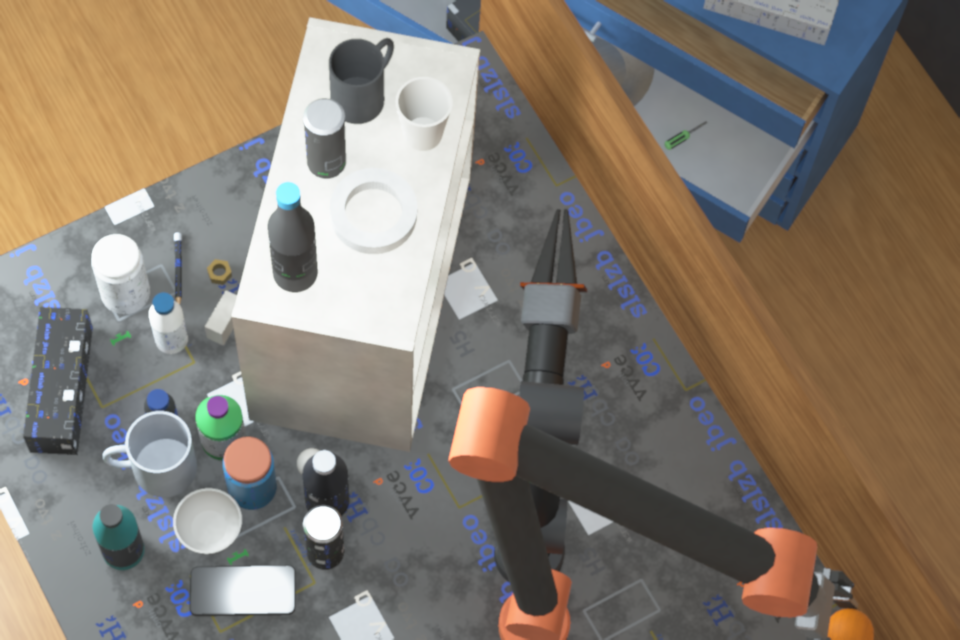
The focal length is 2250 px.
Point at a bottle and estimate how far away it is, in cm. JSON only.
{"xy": [292, 241], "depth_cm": 278.5}
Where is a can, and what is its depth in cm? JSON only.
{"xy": [324, 537], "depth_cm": 304.5}
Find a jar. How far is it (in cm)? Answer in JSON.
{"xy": [250, 473], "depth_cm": 308.9}
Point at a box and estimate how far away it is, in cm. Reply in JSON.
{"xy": [221, 319], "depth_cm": 326.5}
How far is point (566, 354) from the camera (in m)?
3.310
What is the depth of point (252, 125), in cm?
416.8
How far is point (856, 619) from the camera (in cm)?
284.3
